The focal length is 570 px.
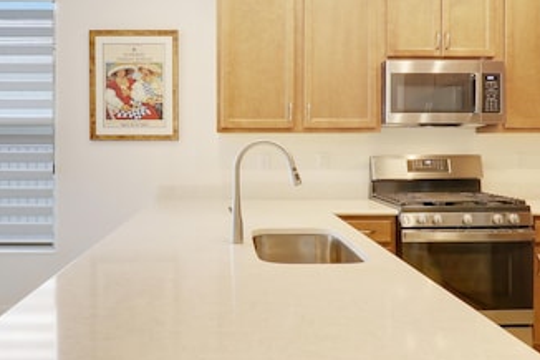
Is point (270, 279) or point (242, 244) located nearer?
point (270, 279)

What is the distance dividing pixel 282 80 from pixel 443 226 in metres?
1.23

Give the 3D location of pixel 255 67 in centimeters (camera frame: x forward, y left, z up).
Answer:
(343, 9, 68)

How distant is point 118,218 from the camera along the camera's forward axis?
3.79m

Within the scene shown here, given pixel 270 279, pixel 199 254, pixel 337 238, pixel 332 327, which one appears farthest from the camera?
pixel 337 238

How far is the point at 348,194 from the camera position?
3.86 metres

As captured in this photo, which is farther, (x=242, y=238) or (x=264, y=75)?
(x=264, y=75)

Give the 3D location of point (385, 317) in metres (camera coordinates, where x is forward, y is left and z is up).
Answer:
(1.18, -0.23, -0.27)

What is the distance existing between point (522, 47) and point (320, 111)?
4.19ft

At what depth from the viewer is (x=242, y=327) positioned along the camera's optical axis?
3.58 ft

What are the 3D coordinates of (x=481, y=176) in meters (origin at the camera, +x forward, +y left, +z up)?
(3.87, -1.36, 0.03)

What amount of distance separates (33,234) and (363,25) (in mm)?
2533

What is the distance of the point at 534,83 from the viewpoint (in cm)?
360

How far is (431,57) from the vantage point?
352 cm

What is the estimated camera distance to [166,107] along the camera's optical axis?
374 cm

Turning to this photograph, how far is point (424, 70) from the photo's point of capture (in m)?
3.44

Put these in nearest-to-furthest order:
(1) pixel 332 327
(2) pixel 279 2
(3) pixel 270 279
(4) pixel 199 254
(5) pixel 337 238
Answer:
(1) pixel 332 327, (3) pixel 270 279, (4) pixel 199 254, (5) pixel 337 238, (2) pixel 279 2

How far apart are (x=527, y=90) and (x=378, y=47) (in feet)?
3.10

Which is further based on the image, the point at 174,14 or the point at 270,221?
the point at 174,14

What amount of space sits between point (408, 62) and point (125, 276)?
2.44 m

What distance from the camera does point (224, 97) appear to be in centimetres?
342

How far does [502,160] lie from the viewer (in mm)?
3943

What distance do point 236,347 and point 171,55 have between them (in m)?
3.02
